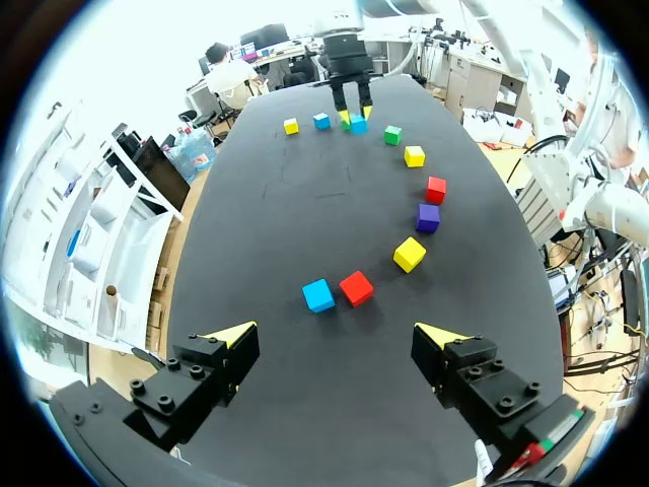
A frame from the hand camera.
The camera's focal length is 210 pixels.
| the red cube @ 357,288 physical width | 3 cm. |
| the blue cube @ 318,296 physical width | 3 cm. |
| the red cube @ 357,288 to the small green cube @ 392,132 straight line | 33 cm. |
